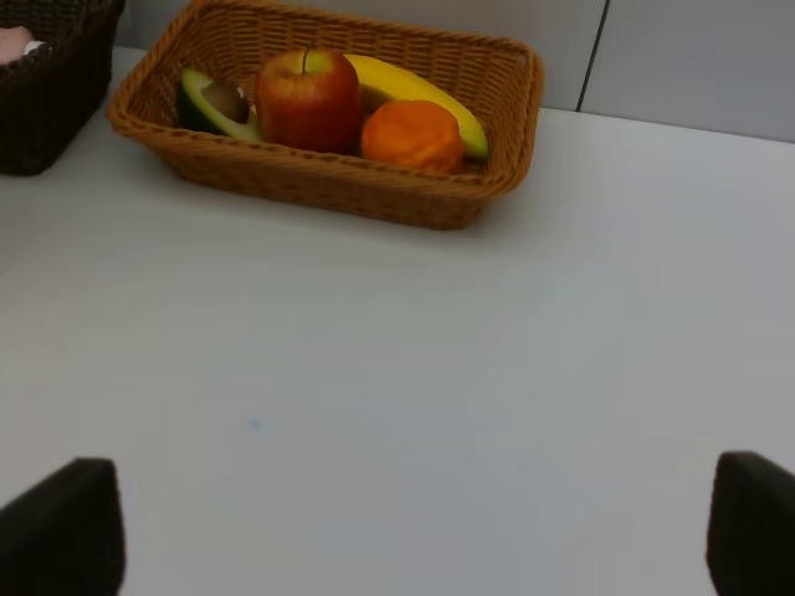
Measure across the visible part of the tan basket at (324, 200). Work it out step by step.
True size ~ 29.4 cm
Edges: (127, 77), (533, 144)
Size in pixels = sqrt((533 - 127)**2 + (144 - 77)**2) = 411 px
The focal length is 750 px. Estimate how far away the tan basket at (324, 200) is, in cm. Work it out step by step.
Distance from the camera = focal length * true size / size in pixels = 750 * 29.4 / 411 = 53.6 cm
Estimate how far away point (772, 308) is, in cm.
52.5
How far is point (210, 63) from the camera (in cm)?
62.6
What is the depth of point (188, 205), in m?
0.565
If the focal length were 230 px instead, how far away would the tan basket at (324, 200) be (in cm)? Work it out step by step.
Distance from the camera = focal length * true size / size in pixels = 230 * 29.4 / 411 = 16.5 cm
